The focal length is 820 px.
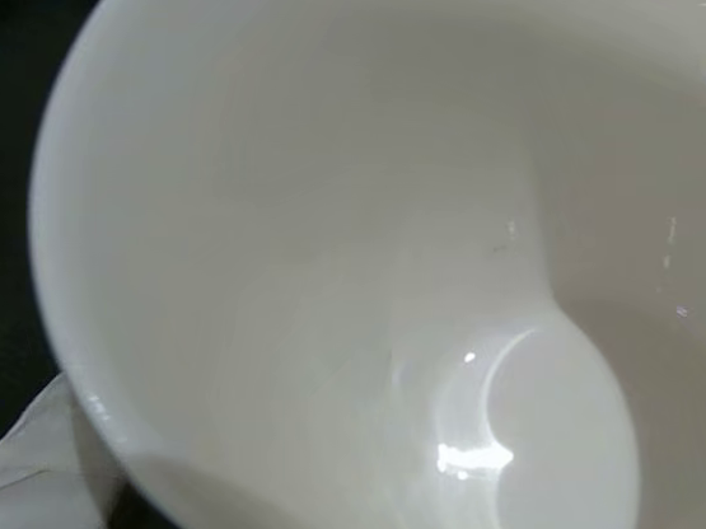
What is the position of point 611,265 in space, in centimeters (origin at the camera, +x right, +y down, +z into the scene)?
(4.0, 0.0, 12.3)

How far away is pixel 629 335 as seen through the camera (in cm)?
12.3

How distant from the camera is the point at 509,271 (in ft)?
0.424

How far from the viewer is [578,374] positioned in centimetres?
12.5

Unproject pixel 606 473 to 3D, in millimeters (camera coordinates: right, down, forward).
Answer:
(38, 31, 118)

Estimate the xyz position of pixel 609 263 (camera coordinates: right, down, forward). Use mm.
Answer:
(40, 0, 123)

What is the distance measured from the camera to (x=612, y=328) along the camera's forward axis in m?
0.124

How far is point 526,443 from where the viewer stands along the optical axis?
123 mm

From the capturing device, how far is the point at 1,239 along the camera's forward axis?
0.189 meters

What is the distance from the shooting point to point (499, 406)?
126mm

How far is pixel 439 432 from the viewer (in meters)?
0.124

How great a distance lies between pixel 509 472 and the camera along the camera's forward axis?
0.122 m
